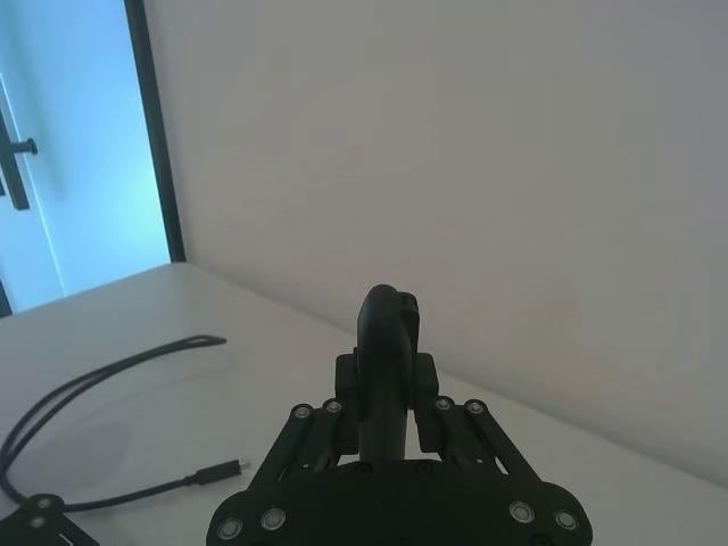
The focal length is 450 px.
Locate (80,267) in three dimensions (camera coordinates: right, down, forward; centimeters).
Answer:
(-72.6, -1.4, 114.4)

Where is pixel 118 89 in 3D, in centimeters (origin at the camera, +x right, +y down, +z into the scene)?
(-40.4, -30.6, 73.7)

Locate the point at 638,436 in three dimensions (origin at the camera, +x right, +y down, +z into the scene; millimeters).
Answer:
(204, 121, 328)

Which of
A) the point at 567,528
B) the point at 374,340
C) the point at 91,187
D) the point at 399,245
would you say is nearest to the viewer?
the point at 567,528

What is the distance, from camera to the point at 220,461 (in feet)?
1.034

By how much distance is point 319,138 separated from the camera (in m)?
0.456

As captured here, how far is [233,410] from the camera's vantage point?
364 millimetres

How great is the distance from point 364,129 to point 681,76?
0.244 m

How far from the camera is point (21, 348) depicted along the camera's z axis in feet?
1.517

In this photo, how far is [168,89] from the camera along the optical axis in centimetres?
61.5

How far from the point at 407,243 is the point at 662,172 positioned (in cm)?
20.9

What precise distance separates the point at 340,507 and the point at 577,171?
283 mm

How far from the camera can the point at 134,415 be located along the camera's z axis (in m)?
0.363

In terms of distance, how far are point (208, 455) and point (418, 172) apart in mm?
280

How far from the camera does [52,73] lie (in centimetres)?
88.1

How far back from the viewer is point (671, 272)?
0.285m

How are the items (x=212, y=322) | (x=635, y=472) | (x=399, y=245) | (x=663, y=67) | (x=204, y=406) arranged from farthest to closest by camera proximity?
(x=212, y=322) > (x=399, y=245) > (x=204, y=406) > (x=635, y=472) > (x=663, y=67)

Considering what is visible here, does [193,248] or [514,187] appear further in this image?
[193,248]

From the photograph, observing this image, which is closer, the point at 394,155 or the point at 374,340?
the point at 374,340

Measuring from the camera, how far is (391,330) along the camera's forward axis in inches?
5.98

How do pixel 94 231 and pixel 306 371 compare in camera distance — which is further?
pixel 94 231

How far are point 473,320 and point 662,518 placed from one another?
0.187 m

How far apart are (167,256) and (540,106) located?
25.93 inches
